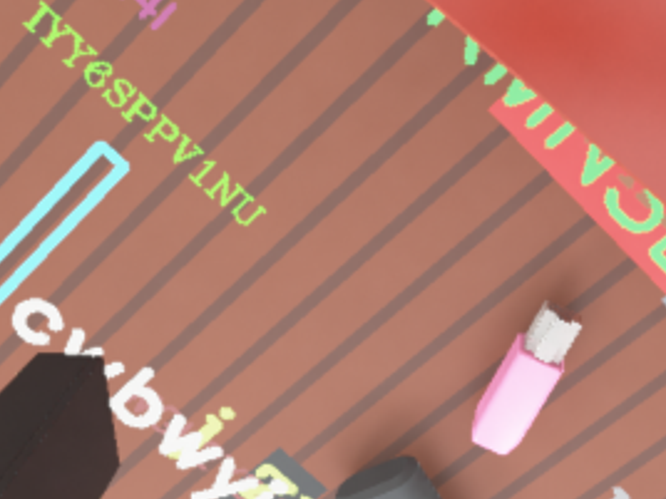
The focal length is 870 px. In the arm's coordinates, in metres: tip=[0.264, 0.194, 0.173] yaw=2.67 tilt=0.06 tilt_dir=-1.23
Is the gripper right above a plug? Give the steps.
Plug: pixel (525, 378)
Where the gripper would land: (543, 98)
Gap right in the image ≈ 0.000 m
Gap up in the image ≈ -0.083 m
Image right, in the arm's axes = (cos(yaw), sin(yaw)) = (cos(2.67), sin(2.67)) = (-0.891, 0.454)
Image up, in the arm's axes = (-sin(yaw), cos(yaw)) = (-0.454, -0.891)
Move = gap right × image right + gap up × image up = 0.000 × (-0.891, 0.454) + (-0.083) × (-0.454, -0.891) = (0.038, 0.074) m
Goal = tip + move = (0.264, 0.194) + (0.038, 0.074) = (0.302, 0.268) m
Length of the move = √(0.038² + 0.074²) = 0.083 m
Lined up (within 0.02 m)? 0.083 ≥ 0.02, so no
